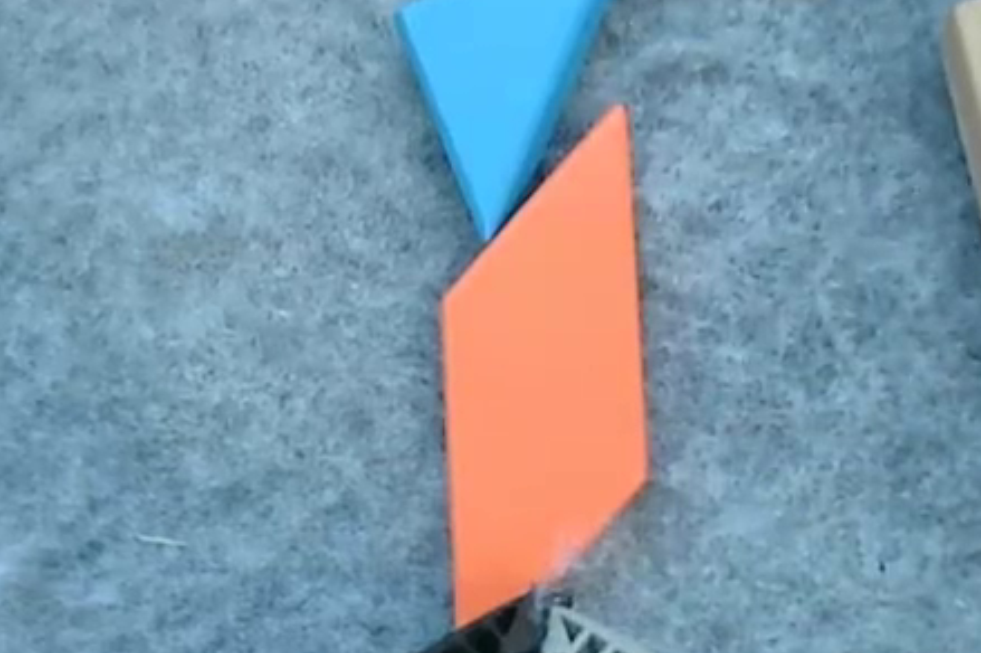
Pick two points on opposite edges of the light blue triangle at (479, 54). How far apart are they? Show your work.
Actual size ≈ 2.5 cm
Endpoints: (396, 18), (568, 93)
Apparent size = √((568 − 396)² + (93 − 18)²) = 188 px
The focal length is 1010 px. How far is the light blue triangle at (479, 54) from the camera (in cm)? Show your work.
Depth = focal length × actual size / apparent size = 1010 × 2.5 / 188 = 13.4 cm
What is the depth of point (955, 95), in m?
0.124
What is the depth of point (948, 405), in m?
0.128
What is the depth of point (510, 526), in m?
0.124
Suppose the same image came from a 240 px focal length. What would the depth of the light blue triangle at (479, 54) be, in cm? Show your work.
Depth = focal length × actual size / apparent size = 240 × 2.5 / 188 = 3.2 cm
